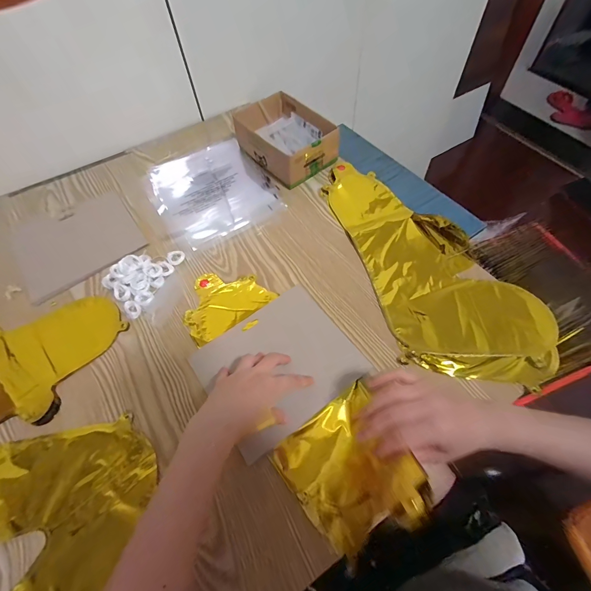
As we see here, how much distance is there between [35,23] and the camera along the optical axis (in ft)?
1.62

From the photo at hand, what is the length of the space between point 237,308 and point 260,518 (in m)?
0.26

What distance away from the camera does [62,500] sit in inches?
13.94

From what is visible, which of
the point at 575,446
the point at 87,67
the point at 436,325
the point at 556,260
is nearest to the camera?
the point at 575,446

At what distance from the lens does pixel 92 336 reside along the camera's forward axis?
456 mm

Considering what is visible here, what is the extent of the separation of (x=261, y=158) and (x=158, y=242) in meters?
0.26

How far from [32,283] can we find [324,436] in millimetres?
508

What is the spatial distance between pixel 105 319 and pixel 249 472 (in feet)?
0.99

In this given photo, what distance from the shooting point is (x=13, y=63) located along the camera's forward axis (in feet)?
1.69

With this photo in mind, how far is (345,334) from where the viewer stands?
442 mm

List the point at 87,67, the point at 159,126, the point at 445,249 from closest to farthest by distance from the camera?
the point at 445,249, the point at 87,67, the point at 159,126

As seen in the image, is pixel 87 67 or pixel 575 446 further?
pixel 87 67

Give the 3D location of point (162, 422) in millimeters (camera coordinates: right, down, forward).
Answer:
(-163, 156, 390)

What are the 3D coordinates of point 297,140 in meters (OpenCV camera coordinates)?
(0.003, -0.308, 0.628)

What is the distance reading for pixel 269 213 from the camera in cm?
56.6

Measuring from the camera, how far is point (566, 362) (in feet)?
1.79

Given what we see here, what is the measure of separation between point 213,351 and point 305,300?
15.0 cm

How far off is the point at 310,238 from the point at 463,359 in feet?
0.95

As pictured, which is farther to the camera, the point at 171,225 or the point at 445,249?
the point at 171,225

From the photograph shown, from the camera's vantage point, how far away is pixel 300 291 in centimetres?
47.8

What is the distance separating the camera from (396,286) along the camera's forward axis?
0.47m

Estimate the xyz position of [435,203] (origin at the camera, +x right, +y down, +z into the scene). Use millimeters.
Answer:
(277, -181, 624)

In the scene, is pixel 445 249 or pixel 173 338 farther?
pixel 445 249
